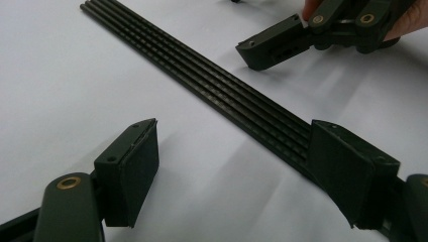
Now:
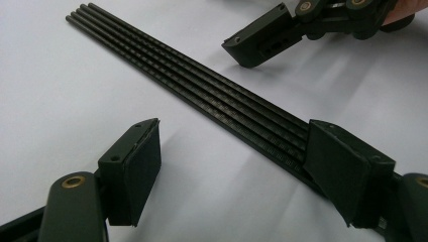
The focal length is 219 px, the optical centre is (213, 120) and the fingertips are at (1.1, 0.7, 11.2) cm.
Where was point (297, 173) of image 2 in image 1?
[301, 169]
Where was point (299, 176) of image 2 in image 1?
[302, 172]
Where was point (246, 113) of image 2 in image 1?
[255, 111]
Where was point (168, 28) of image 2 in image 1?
[181, 26]
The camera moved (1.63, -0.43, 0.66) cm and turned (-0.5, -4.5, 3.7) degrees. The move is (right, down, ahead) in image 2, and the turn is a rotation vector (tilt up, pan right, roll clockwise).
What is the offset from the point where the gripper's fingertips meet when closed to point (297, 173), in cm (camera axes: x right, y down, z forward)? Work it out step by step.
Same point in image 1: (301, 169)
Lens distortion: small
Corrected for the turn = (301, 169) rotated by (0.5, 4.5, -3.7) degrees = (325, 162)
Parallax in x = 325 − 297 = 28 px
Pixels from centre = 325 − 213 = 112 px
Depth = (focal length × move right − pixels from centre × move ahead) ÷ parallax = (219 × 1.63 − 112 × 0.66) ÷ 28 = (356.97 − 73.92) ÷ 28 = 283.05 ÷ 28 = 10.1 cm
Right of the camera = (x − centre x) × depth ÷ focal length = (297 − 213) × 10.1 ÷ 219 = 3.9 cm
Down from the camera = (y − centre y) × depth ÷ focal length = (173 − 120) × 10.1 ÷ 219 = 2.4 cm
Offset = (right, down, depth) − fingertips = (3.9, 2.4, 10.1) − (1.1, 0.7, 11.2) = (2.8, 1.7, -1.1) cm
Between the fingers? maybe
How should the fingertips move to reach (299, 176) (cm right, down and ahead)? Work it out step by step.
Same point in image 1: (302, 172)
Lens distortion: small
Corrected for the turn = (302, 172) rotated by (0.5, 4.5, -3.7) degrees = (326, 165)
Parallax in x = 326 − 299 = 27 px
Pixels from centre = 326 − 213 = 113 px
Depth = (focal length × move right − pixels from centre × move ahead) ÷ parallax = (219 × 1.63 − 113 × 0.66) ÷ 27 = (356.97 − 74.58) ÷ 27 = 282.39 ÷ 27 = 10.5 cm
Right of the camera = (x − centre x) × depth ÷ focal length = (299 − 213) × 10.5 ÷ 219 = 4.1 cm
Down from the camera = (y − centre y) × depth ÷ focal length = (176 − 120) × 10.5 ÷ 219 = 2.7 cm
Offset = (right, down, depth) − fingertips = (4.1, 2.7, 10.5) − (1.1, 0.7, 11.2) = (3.0, 2.0, -0.7) cm
Between the fingers? maybe
